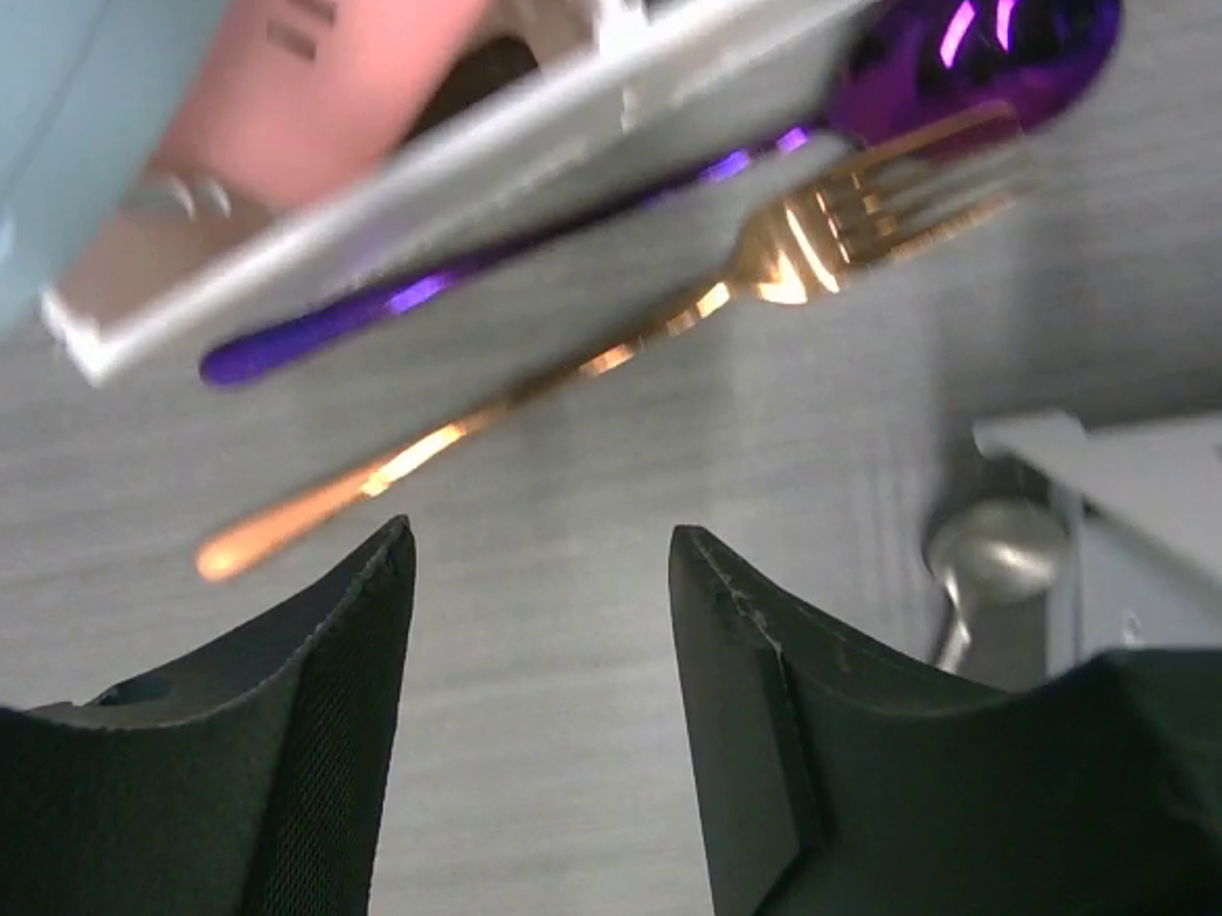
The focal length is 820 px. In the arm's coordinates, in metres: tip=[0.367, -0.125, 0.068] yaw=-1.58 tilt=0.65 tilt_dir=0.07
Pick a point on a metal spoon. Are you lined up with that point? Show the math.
Metal spoon: at (998, 554)
Going straight down, the gripper lands at: (565, 465)
Error right in the image ≈ 0.102 m
Error up in the image ≈ -0.018 m
Image right, in the arm's axes = (cos(yaw), sin(yaw)) = (cos(-1.58), sin(-1.58)) = (-0.009, -1.000)
Image up, in the arm's axes = (-sin(yaw), cos(yaw)) = (1.000, -0.009)
Move = error right · image right + error up · image up = 0.102 · (-0.009, -1.000) + (-0.018) · (1.000, -0.009) = (-0.019, -0.102) m
Goal = tip + move = (0.367, -0.125) + (-0.019, -0.102) = (0.348, -0.227) m
Distance to move = √((-0.019)² + (-0.102)²) = 0.104 m
Lined up (within 0.02 m)? 0.104 ≥ 0.02, so no
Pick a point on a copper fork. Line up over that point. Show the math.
Copper fork: at (883, 205)
Going straight down, the gripper lands at: (565, 465)
Error right in the image ≈ 0.070 m
Error up in the image ≈ 0.062 m
Image right, in the arm's axes = (cos(yaw), sin(yaw)) = (cos(-1.58), sin(-1.58)) = (-0.009, -1.000)
Image up, in the arm's axes = (-sin(yaw), cos(yaw)) = (1.000, -0.009)
Move = error right · image right + error up · image up = 0.070 · (-0.009, -1.000) + 0.062 · (1.000, -0.009) = (0.061, -0.071) m
Goal = tip + move = (0.367, -0.125) + (0.061, -0.071) = (0.428, -0.196) m
Distance to move = √(0.061² + (-0.071)²) = 0.094 m
Lined up already (within 0.02 m)? 0.094 ≥ 0.02, so no
